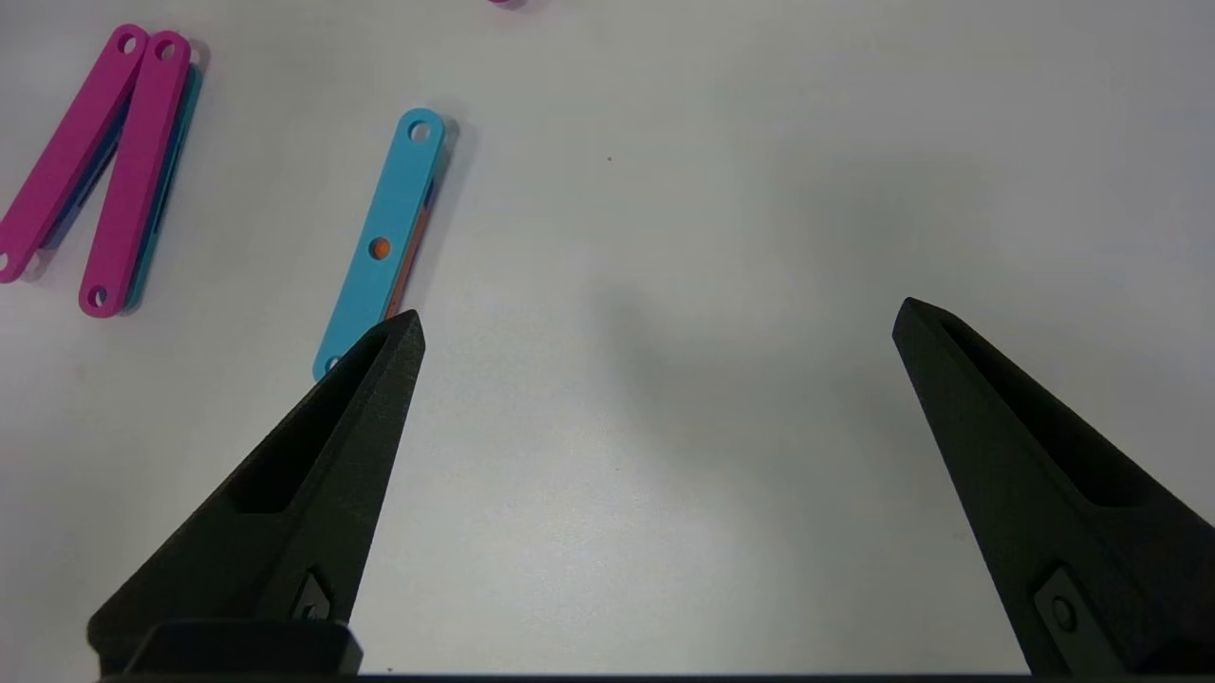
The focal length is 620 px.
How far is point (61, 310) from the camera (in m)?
0.275
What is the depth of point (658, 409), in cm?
23.3
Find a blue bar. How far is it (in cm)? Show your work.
Position in the image: (385, 236)
Opposite edges: (357, 241), (411, 260)
Size in pixels = sqrt((411 - 357)^2 + (260 - 241)^2) = 57 px
Actual size: about 2.2 cm
Depth = focal length * actual size / size in pixels = 620 * 2.2 / 57 = 23.9 cm
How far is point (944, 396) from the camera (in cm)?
10.2
